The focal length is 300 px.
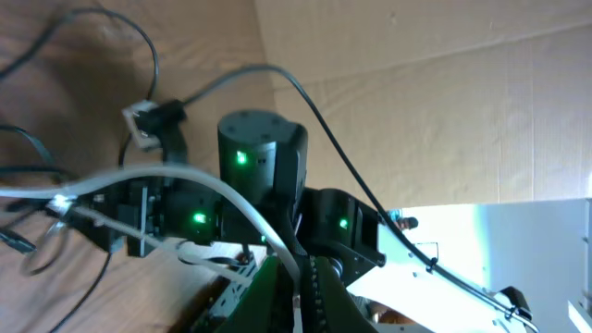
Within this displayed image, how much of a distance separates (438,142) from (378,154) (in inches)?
6.31

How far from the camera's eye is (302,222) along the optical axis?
10.35 inches

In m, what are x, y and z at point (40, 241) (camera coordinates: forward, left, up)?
(0.291, 0.253, -0.074)

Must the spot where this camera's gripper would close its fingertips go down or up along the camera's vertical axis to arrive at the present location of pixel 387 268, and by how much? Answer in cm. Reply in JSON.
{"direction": "down", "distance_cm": 5.3}

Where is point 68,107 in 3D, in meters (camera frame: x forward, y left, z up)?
(0.330, 0.255, 0.066)

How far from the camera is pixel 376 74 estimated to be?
0.800 m

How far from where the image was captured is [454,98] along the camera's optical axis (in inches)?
29.96

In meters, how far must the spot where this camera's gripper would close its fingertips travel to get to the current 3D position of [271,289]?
0.025

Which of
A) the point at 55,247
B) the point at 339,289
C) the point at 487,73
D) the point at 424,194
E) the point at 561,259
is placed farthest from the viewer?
the point at 561,259

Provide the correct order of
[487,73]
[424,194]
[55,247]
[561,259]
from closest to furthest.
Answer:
[55,247] < [487,73] < [424,194] < [561,259]

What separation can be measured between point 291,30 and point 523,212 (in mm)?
2984

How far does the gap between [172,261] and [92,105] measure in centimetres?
24.3

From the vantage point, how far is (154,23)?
0.468 m

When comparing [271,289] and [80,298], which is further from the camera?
[80,298]

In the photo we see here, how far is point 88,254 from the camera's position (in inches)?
13.18

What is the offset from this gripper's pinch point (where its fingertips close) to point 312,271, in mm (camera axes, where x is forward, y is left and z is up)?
(-11, -5, 4)

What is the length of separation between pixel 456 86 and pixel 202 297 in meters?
0.745

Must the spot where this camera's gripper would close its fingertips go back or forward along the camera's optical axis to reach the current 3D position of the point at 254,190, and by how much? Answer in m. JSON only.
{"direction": "forward", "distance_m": 0.124}

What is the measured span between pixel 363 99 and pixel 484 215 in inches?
106.52

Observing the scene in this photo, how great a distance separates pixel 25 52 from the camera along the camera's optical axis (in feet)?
0.974

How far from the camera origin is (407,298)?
0.261 metres

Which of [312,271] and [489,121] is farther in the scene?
[489,121]

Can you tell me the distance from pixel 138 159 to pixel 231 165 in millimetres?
266

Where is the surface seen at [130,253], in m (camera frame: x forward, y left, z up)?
(0.242, 0.136, -0.071)

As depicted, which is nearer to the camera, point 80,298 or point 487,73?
point 80,298

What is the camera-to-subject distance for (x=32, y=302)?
0.282m

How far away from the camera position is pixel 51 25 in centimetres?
32.2
